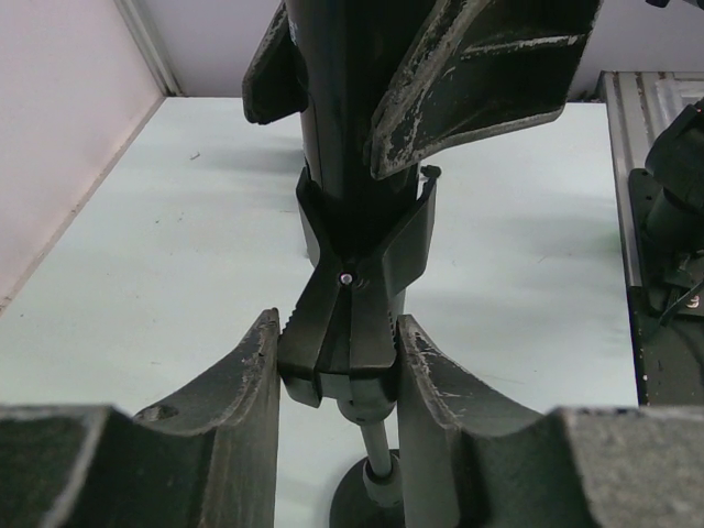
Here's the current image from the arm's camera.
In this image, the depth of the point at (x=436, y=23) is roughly 0.107 meters.
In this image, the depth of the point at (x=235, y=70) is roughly 0.832 meters.
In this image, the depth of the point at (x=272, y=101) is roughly 0.134 meters.
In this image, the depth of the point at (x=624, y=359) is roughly 0.431 meters.
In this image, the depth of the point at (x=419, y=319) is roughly 0.487 meters.
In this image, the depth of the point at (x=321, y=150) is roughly 0.134 meters.
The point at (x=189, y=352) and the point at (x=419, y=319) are 0.245 meters apart.
